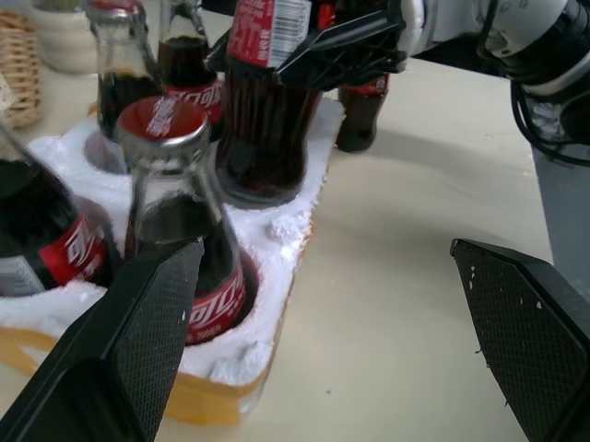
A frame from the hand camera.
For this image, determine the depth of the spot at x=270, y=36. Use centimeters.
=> It's about 16.7 cm away.
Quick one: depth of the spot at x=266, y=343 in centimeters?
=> Approximately 15.5 cm.
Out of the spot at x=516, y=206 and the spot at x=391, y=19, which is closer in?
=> The spot at x=391, y=19 is closer to the camera.
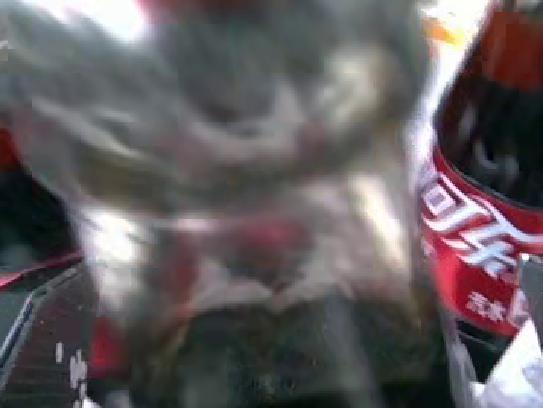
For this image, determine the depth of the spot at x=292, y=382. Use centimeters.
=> It's about 7.9 cm away.
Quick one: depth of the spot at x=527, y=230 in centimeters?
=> Approximately 13.3 cm.
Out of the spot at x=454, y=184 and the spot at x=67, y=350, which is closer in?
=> The spot at x=67, y=350 is closer to the camera.
